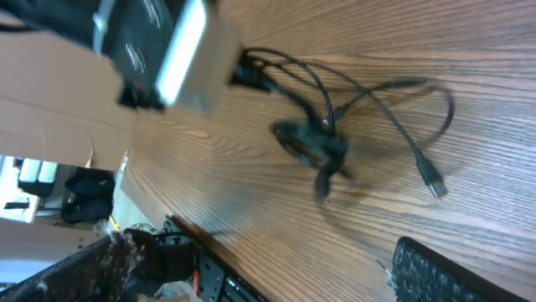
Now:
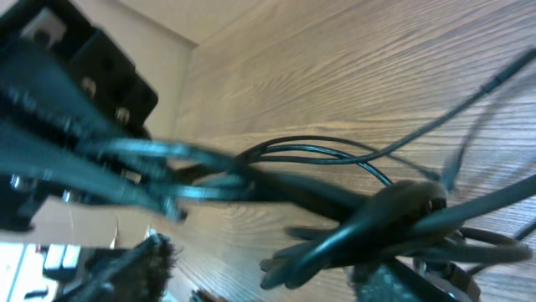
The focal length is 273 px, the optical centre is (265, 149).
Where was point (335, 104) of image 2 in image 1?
[338, 35]
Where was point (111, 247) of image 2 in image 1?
[87, 167]
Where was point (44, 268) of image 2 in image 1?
[19, 180]
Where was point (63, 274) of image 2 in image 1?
[39, 188]
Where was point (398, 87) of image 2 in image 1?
[412, 20]
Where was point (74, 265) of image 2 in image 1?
[50, 181]
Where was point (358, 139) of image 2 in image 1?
[356, 77]
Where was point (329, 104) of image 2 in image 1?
[331, 34]
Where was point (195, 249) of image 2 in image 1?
[172, 177]
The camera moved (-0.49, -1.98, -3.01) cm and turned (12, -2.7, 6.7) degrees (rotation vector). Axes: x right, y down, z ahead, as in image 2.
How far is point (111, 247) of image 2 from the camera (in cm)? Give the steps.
In image 1: (87, 167)
Lens distortion: small
Without the rotation = (87, 167) rotated by (-12, 2.7, -6.7) degrees = (104, 245)
Parallax in x = 104 − 111 = -7 px, too small to triangulate
Depth ≈ 86.3 cm
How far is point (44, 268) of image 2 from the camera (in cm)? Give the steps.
In image 1: (19, 180)
Lens distortion: small
Without the rotation = (19, 180) rotated by (-12, 2.7, -6.7) degrees = (37, 267)
Parallax in x = 37 − 44 = -7 px, too small to triangulate
Depth ≈ 114.2 cm
